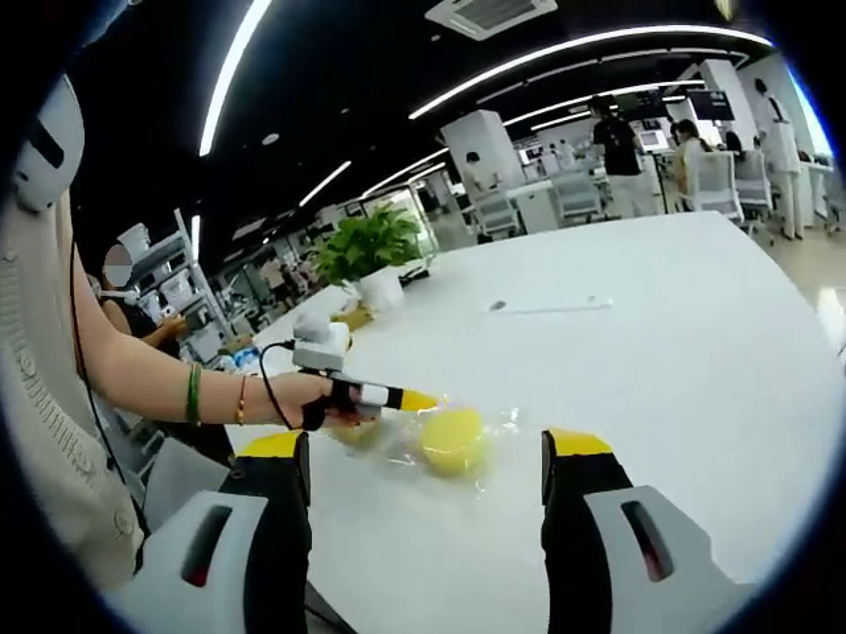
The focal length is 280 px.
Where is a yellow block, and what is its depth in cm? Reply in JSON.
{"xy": [452, 440], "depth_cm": 27.8}
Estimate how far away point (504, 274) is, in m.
0.78
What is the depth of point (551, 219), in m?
2.83
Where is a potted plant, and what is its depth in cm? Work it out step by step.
Position in the image: (370, 252)
Opposite edges: (352, 283), (396, 210)
Size in pixels = sqrt((396 - 352)**2 + (283 - 210)**2) = 85 px
True size ~ 27.9 cm
Distance = focal length * true size / size in pixels = 280 * 27.9 / 85 = 91.9 cm
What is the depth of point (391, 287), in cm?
92.1
